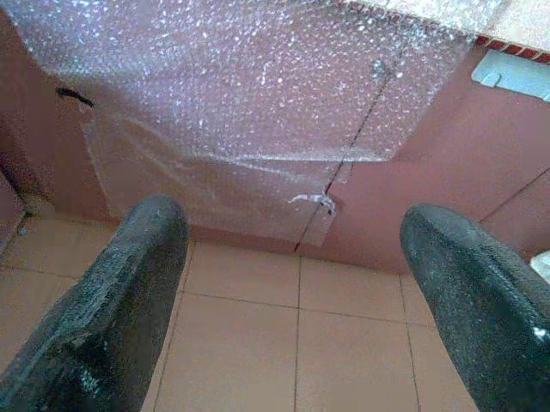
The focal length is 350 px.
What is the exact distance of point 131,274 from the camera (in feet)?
0.22

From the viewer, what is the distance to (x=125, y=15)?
1.228ft

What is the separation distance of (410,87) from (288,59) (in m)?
0.14

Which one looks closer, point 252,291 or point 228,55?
point 228,55

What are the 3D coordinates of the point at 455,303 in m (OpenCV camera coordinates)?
(0.040, 0.022, 0.078)

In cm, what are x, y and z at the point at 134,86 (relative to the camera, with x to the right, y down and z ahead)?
(-19.2, -16.0, 47.0)

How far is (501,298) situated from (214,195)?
643 mm

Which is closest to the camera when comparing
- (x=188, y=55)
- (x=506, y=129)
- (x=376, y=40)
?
(x=376, y=40)

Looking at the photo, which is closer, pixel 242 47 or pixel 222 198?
pixel 242 47

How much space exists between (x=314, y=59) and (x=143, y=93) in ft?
0.80

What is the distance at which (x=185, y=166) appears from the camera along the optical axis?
614 millimetres

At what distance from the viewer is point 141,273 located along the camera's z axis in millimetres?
69

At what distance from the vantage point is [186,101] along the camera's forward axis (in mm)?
476

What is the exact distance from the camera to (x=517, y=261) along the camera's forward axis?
0.07 m

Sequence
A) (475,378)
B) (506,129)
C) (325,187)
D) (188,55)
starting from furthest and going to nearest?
(325,187) > (506,129) > (188,55) > (475,378)

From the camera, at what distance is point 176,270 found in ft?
0.30

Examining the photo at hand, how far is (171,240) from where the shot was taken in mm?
86

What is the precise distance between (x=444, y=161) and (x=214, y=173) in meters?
0.39

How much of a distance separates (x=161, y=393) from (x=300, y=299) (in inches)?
14.20

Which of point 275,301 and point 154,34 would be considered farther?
point 275,301

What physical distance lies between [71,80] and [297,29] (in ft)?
1.06

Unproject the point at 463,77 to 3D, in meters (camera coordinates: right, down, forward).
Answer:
(0.239, -0.164, 0.448)

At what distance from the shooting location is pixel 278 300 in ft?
2.79
